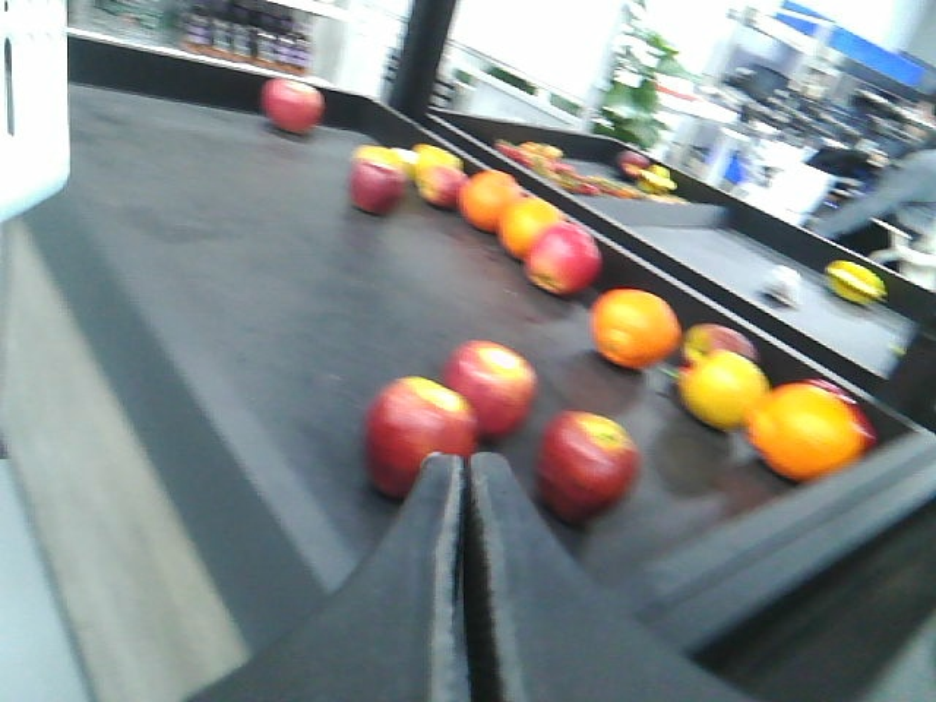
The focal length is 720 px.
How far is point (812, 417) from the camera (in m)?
0.71
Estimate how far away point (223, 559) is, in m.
0.42
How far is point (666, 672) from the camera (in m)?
0.06
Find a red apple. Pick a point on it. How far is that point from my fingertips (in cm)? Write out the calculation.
Where the fingertips would meet: at (466, 508), depth ≈ 12.0 cm
Red apple: at (417, 417), depth ≈ 48.8 cm
Forward = object depth − fingertip depth = 48.8 − 12.0 = 36.8 cm
Right of the fingertips ≈ -3.3 cm
Down from the fingertips ≈ 3.1 cm
Total distance = √(forward² + right² + down²) = √(36.8² + (-3.3)² + 3.1²) = 37.1 cm
